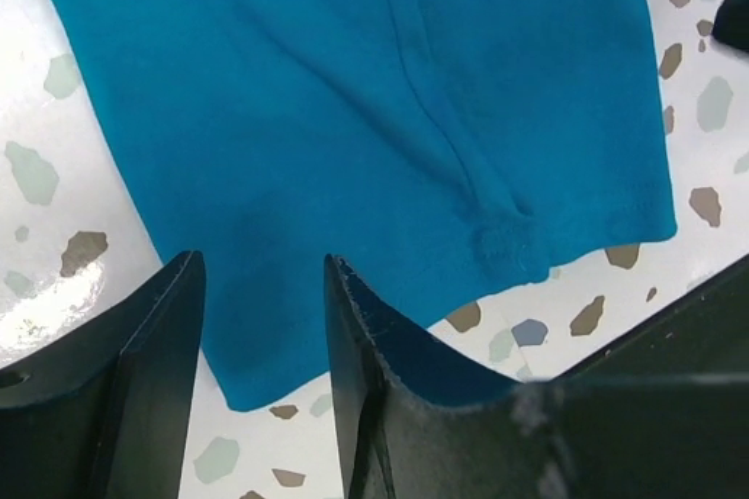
Seen from the camera, the teal blue cloth t-shirt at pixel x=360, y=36 lies at a depth of 0.185 m.
The side-to-side move that centers the gripper on the teal blue cloth t-shirt is 0.031 m right.
